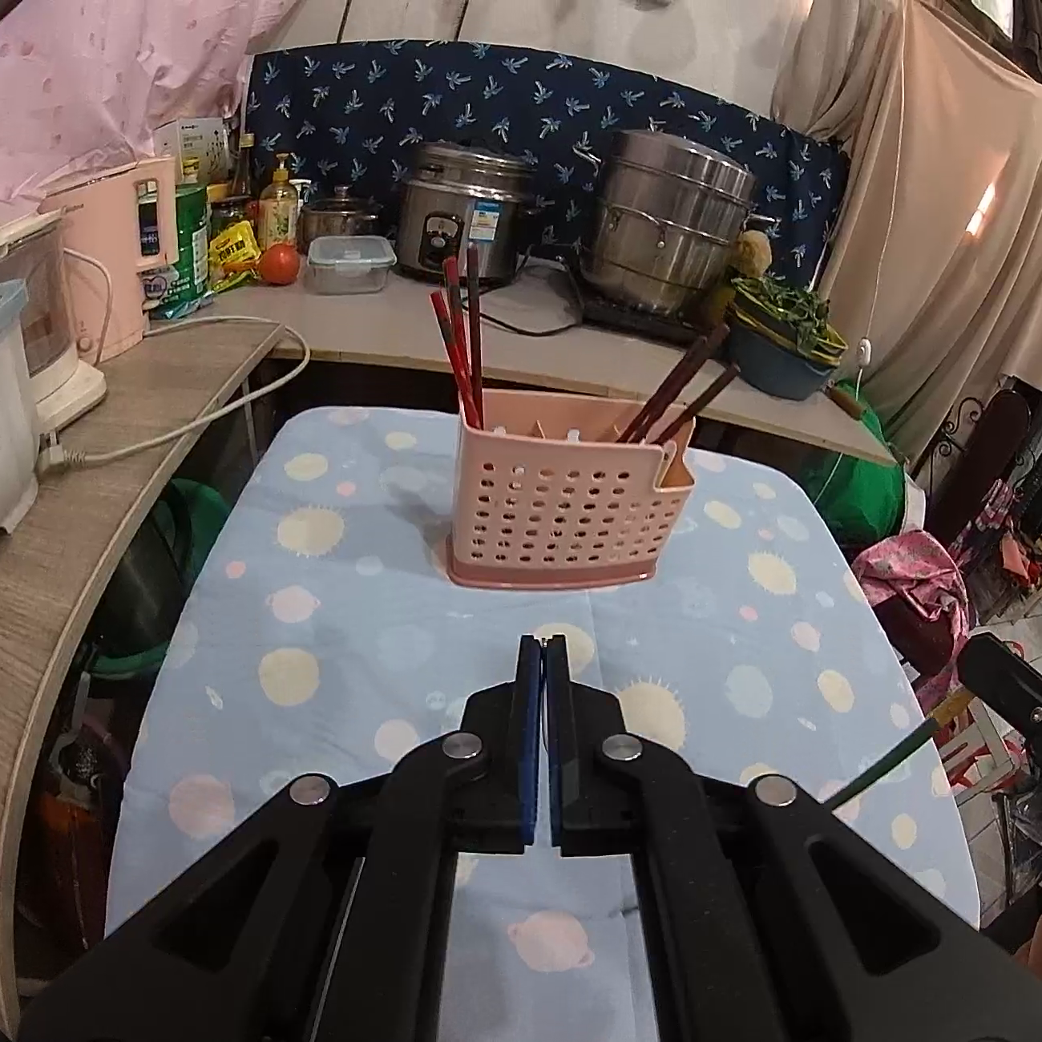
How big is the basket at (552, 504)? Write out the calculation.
Physical span ≈ 16.1 cm
Opposite edges: (565, 589), (579, 395)
Span in the image = √((579 - 565)² + (589 - 395)²) = 195 px
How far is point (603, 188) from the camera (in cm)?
71.5
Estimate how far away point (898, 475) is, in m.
1.004
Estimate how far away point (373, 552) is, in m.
0.401
